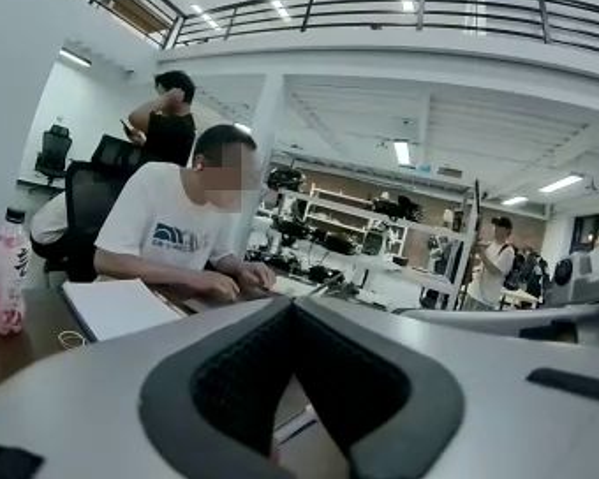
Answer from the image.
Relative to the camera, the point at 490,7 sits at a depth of 1.7 m.
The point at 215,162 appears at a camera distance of 0.8 m.
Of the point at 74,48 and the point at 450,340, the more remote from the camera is the point at 74,48.
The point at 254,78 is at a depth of 2.6 m.
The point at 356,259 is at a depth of 2.4 m.
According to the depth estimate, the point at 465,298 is 2.5 m from the camera.
